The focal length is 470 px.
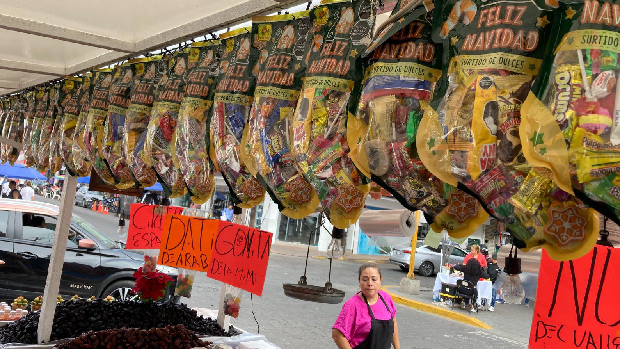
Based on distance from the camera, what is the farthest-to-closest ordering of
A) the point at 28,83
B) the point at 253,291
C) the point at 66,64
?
1. the point at 28,83
2. the point at 66,64
3. the point at 253,291

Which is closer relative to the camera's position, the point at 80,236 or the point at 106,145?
the point at 106,145

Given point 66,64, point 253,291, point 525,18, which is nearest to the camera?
point 525,18

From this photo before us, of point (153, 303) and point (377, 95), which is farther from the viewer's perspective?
point (153, 303)

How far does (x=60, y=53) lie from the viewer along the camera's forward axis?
3.25 metres

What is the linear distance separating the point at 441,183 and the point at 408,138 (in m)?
0.14

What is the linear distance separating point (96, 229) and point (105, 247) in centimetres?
53

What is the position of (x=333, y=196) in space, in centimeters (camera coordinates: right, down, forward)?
(7, 6, 137)

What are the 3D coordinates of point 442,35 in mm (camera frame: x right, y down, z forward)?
(324, -339, 1157)

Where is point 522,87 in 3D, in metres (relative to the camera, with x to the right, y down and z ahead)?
(0.45, -0.18, 1.00)

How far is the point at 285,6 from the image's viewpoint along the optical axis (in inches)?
69.2

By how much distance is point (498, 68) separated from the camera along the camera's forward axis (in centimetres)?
101

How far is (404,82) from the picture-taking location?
1178mm

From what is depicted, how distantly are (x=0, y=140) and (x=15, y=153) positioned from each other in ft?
1.66

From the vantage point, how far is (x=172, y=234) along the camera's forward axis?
3.37m

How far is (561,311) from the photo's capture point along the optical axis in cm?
152

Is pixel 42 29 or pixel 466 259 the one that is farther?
pixel 466 259

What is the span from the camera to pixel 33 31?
2.60 metres

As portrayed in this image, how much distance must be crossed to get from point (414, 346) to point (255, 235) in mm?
5391

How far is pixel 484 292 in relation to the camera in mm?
11169

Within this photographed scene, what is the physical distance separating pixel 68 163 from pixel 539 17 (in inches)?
113

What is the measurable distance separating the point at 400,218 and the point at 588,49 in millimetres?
1591

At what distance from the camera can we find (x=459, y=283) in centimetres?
1063
